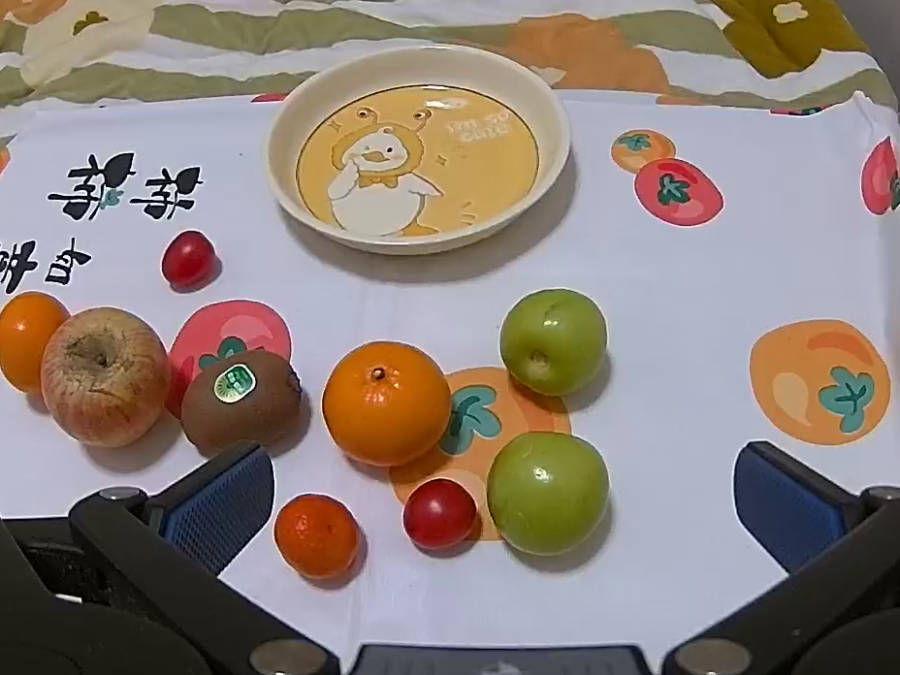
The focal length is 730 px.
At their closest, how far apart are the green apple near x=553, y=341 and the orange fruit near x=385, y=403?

0.037 m

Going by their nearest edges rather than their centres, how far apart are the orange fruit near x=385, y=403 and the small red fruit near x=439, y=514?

0.014 m

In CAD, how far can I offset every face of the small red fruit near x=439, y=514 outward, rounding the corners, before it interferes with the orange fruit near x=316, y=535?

0.022 m

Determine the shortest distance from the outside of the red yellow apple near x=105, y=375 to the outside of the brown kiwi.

0.010 m

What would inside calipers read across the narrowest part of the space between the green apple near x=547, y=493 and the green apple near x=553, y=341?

0.041 m

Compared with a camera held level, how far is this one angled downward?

56°

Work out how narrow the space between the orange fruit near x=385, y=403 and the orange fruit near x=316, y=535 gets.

0.025 m

